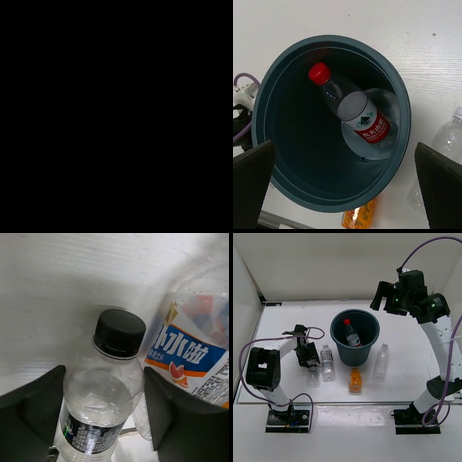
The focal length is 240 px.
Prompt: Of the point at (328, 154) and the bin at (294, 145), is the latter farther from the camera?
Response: No

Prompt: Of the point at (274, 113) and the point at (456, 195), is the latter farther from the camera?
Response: No

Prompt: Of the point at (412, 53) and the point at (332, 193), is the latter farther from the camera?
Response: No

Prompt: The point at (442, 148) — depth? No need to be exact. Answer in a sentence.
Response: Its depth is about 466 mm.

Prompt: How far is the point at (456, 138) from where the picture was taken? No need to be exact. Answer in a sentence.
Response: Its depth is about 457 mm.

